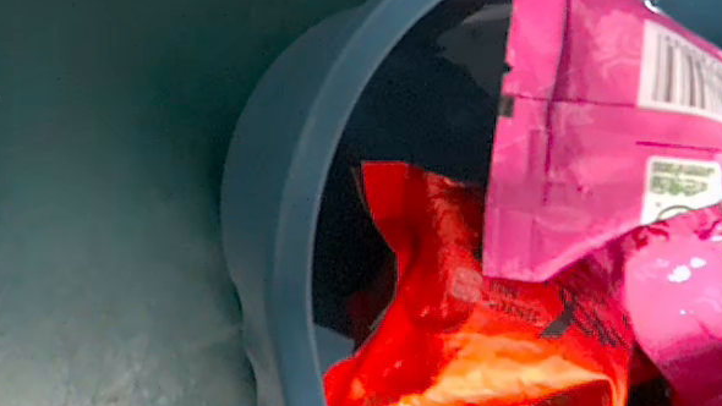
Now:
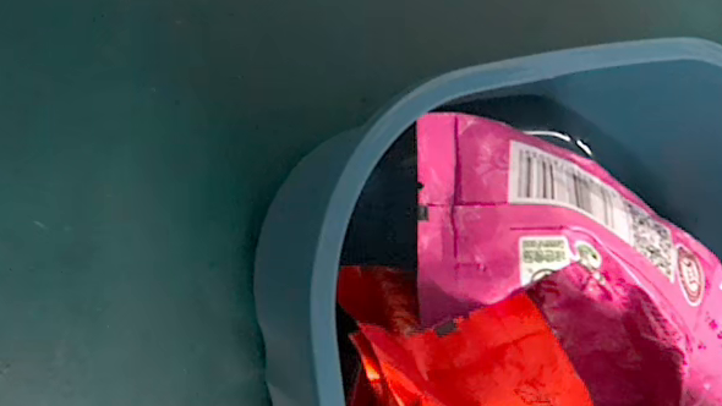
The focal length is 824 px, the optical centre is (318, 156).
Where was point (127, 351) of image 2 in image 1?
[62, 317]
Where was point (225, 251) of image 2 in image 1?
[184, 179]
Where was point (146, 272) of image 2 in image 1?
[78, 215]
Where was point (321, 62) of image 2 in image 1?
out of view
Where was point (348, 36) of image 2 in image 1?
out of view
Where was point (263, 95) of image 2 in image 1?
out of view
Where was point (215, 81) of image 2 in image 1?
out of view
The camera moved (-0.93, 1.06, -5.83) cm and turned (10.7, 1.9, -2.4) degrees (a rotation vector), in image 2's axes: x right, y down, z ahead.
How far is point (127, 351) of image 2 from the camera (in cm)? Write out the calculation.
Match in image 1: (62, 317)
Lens distortion: small, but non-square pixels can throw off triangulation
Depth ≈ 21.3 cm
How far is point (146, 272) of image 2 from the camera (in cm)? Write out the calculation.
Match in image 1: (78, 215)
Lens distortion: small, but non-square pixels can throw off triangulation
Depth ≈ 21.7 cm
